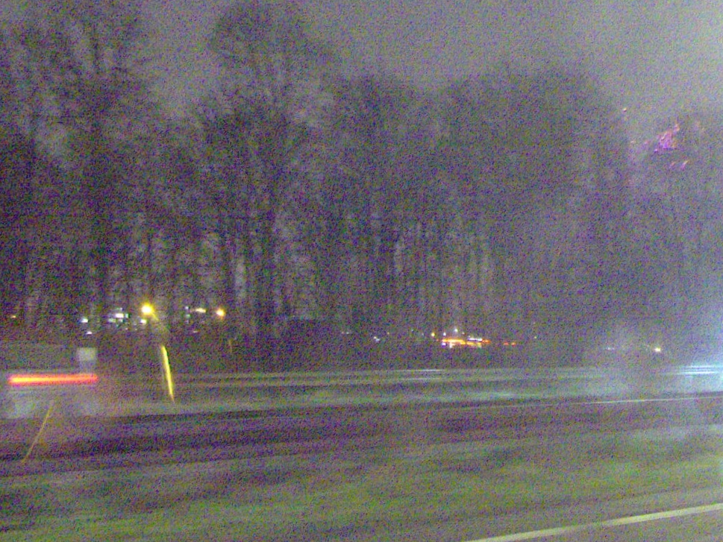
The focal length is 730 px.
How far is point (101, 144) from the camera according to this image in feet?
95.6

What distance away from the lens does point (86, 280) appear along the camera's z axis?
100 feet

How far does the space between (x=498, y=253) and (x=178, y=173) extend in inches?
484

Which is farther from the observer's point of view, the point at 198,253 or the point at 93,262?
the point at 198,253

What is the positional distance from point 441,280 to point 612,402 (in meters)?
16.5

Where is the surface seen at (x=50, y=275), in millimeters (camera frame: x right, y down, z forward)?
(-10528, 215, 27343)

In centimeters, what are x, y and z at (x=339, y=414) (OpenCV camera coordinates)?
(-17, 114, 608)

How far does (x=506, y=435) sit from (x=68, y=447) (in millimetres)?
3822

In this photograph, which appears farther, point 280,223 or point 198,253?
point 198,253

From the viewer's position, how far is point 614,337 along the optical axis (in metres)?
24.1

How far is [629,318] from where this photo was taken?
80.9 feet

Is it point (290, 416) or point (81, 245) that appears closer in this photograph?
point (290, 416)

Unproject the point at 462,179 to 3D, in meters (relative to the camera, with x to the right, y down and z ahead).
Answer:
(3.68, -3.19, 26.59)

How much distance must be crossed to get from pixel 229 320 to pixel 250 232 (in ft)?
54.4

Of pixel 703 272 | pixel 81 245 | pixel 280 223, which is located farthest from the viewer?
pixel 280 223

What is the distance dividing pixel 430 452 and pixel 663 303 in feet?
70.0

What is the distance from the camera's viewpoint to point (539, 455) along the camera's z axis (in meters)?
7.06

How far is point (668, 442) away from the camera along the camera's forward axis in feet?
25.4

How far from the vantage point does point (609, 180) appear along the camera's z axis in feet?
115

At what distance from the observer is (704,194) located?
4817 centimetres

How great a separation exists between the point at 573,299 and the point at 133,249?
62.1 ft

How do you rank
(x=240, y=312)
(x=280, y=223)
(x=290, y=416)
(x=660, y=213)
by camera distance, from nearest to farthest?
(x=290, y=416)
(x=240, y=312)
(x=660, y=213)
(x=280, y=223)

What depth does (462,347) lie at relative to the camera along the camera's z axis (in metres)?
24.0
